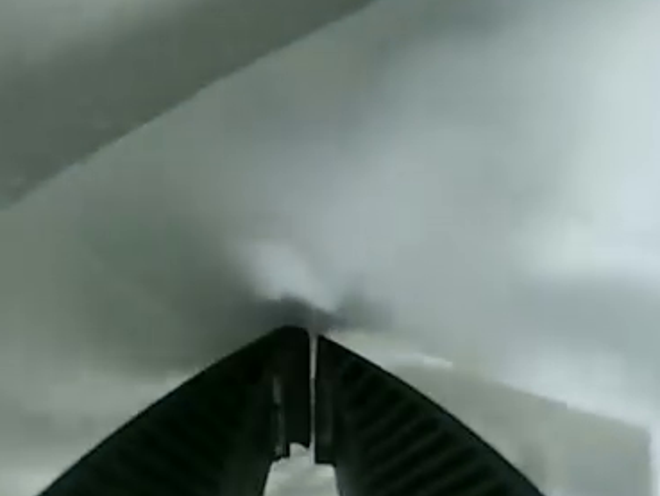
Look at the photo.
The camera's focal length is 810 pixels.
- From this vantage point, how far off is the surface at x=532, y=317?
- Approx. 14.8 centimetres.
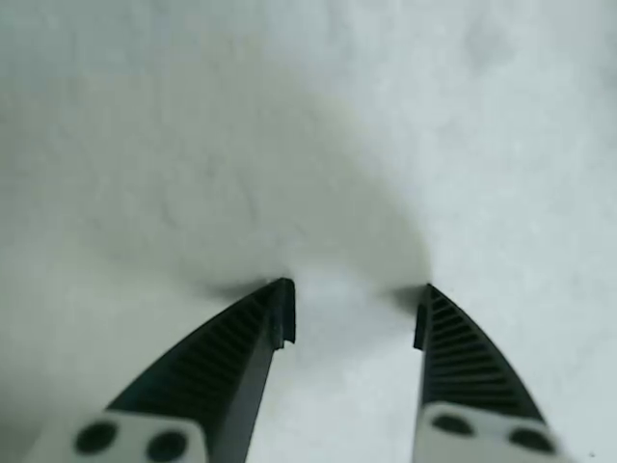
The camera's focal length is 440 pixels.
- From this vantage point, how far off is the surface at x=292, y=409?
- Approx. 15.0 centimetres.
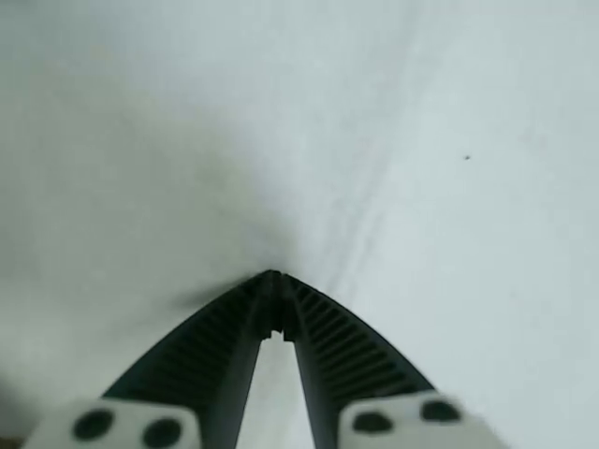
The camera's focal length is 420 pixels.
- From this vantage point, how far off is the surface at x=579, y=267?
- Approx. 15.8 centimetres.
